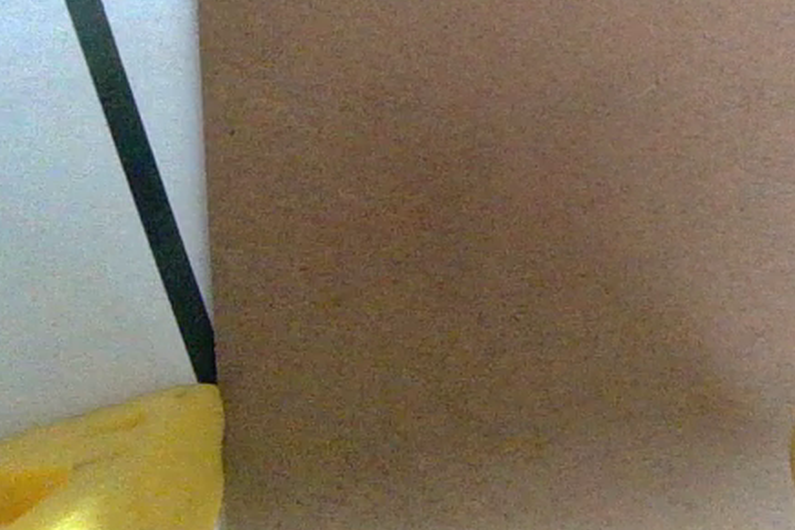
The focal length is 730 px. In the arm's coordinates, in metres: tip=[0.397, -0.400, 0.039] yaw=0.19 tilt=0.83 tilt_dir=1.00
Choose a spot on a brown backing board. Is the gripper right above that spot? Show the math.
Brown backing board: at (646, 50)
Going straight down, the gripper lands at: (461, 405)
Gap right in the picture ≈ 0.021 m
Gap up in the picture ≈ 0.052 m
Picture right, in the arm's axes = (cos(yaw), sin(yaw)) = (cos(0.19), sin(0.19)) = (0.982, 0.189)
Picture up, in the arm's axes = (-sin(yaw), cos(yaw)) = (-0.189, 0.982)
Move = gap right × picture right + gap up × picture up = 0.021 × (0.982, 0.189) + 0.052 × (-0.189, 0.982) = (0.011, 0.055) m
Target = tip + move = (0.397, -0.400) + (0.011, 0.055) = (0.408, -0.345) m
Distance to move = √(0.011² + 0.055²) = 0.056 m
Lined up (within 0.02 m)? 0.056 ≥ 0.02, so no
